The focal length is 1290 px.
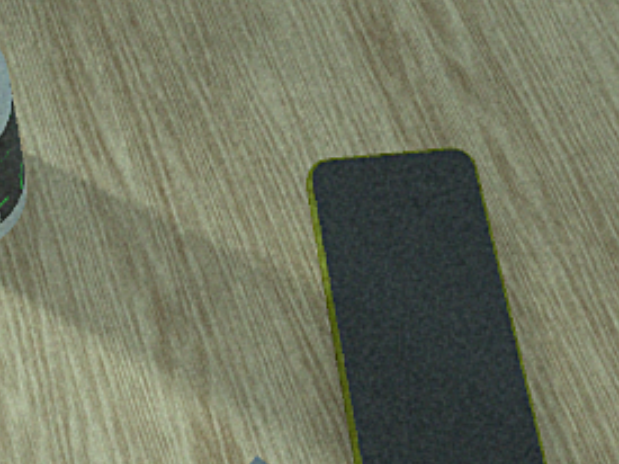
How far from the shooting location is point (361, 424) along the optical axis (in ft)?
1.756

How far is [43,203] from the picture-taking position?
0.562 m

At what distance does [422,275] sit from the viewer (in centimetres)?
56.4

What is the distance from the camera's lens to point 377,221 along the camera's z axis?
1.872ft

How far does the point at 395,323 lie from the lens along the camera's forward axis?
55.4cm
